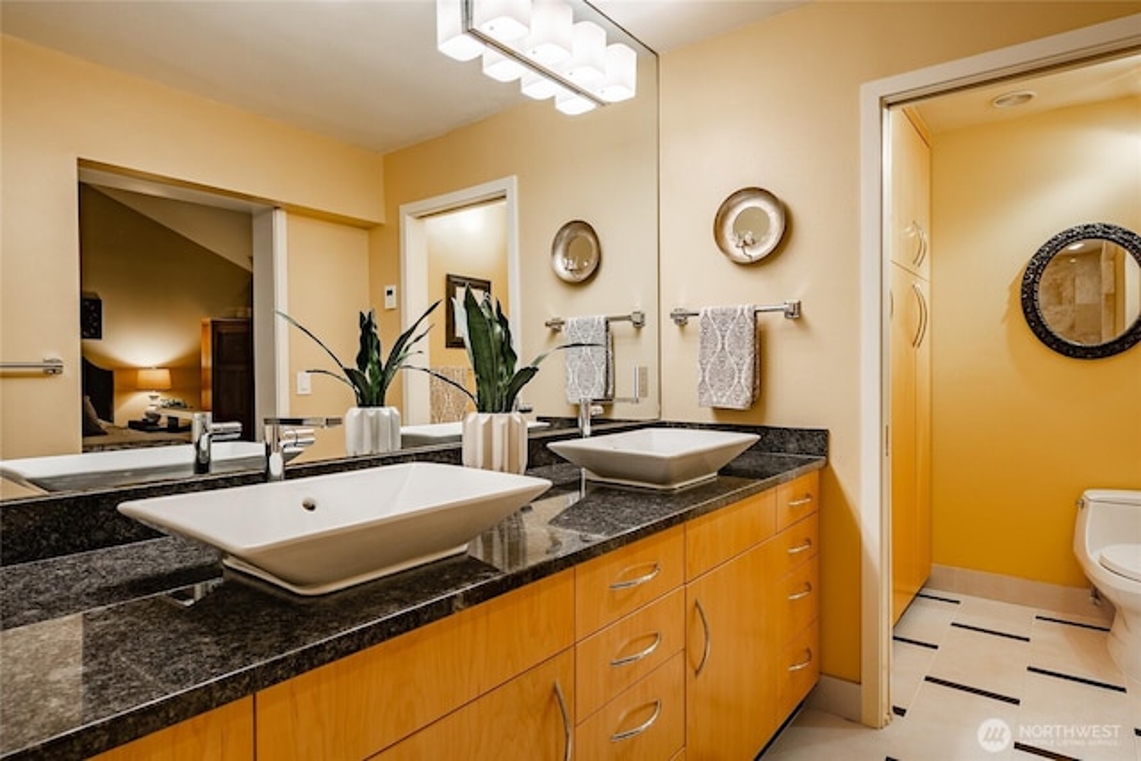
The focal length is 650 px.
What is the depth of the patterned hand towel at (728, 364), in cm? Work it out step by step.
Endpoints: (728, 306), (727, 409)
Actual size ~ 36.2 cm
Size in pixels = sqrt((728 - 727)**2 + (409 - 306)**2) = 103 px
Distance = focal length * actual size / size in pixels = 650 * 36.2 / 103 = 228.4 cm
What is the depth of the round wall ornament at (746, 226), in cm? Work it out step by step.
Endpoints: (750, 186), (750, 265)
Actual size ~ 27.4 cm
Size in pixels = 265 - 186 = 79 px
Distance = focal length * actual size / size in pixels = 650 * 27.4 / 79 = 225.4 cm
